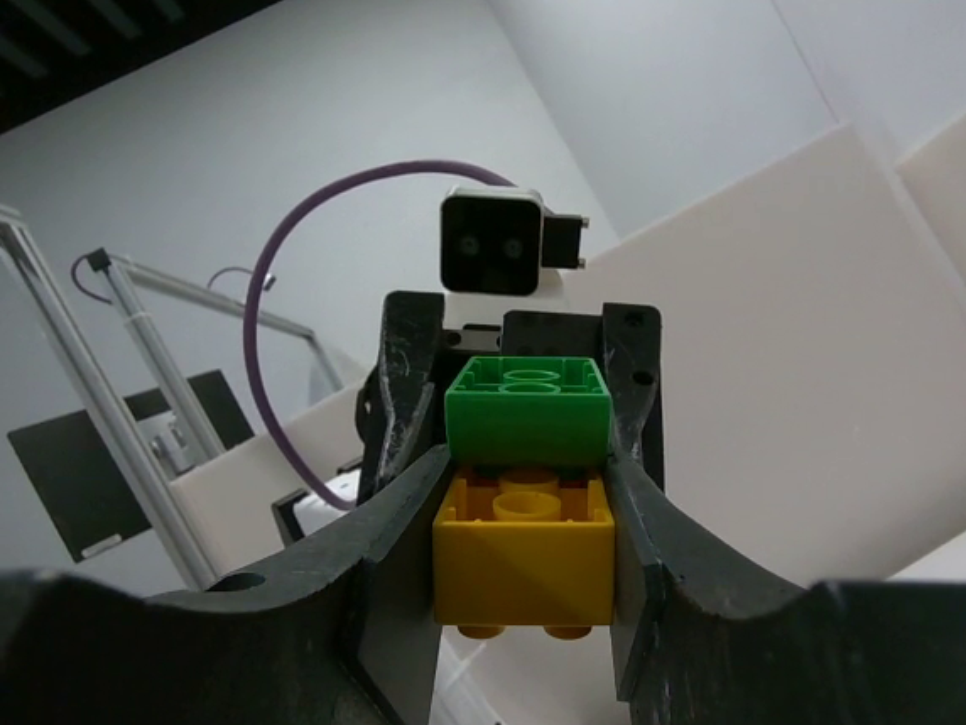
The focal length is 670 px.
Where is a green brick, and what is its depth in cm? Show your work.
Location: (527, 419)
Edges: (444, 410), (611, 413)
Apparent size = √((611 − 444)² + (413 − 410)²) = 167 px
Real size ≈ 3.3 cm
Depth = focal length × real size / apparent size = 670 × 3.3 / 167 = 13.2 cm
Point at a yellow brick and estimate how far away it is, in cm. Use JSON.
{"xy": [526, 558], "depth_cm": 10.8}
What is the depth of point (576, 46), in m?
1.738
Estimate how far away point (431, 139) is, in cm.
215.1
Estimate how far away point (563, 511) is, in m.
0.125
